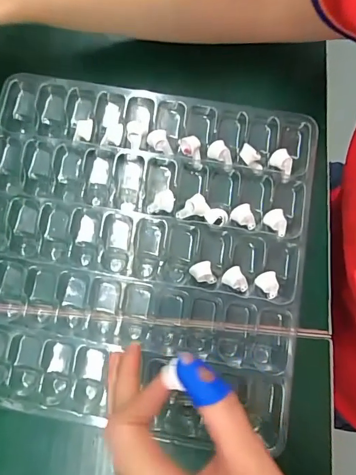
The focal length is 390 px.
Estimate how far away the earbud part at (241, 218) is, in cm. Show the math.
Edges: (247, 203), (247, 229)
True span ~ 2.0 cm
Apparent span = 229 - 203 = 26 px
Depth = focal length * true span / apparent span = 390 * 2.0 / 26 = 30.0 cm
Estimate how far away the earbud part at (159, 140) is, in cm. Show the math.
Edges: (148, 133), (172, 155)
True span ~ 2.6 cm
Apparent span = sqrt((172 - 148)**2 + (155 - 133)**2) = 33 px
Depth = focal length * true span / apparent span = 390 * 2.6 / 33 = 30.7 cm
